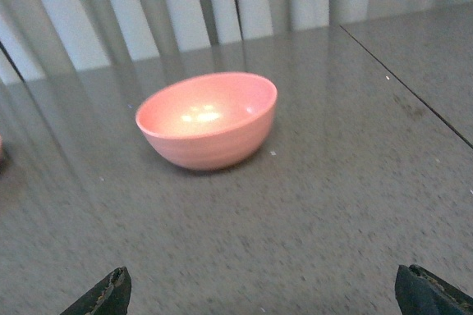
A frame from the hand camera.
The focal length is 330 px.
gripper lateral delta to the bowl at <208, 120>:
Left: 1 inch.
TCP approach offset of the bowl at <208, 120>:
12 inches.
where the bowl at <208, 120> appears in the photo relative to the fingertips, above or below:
Above.
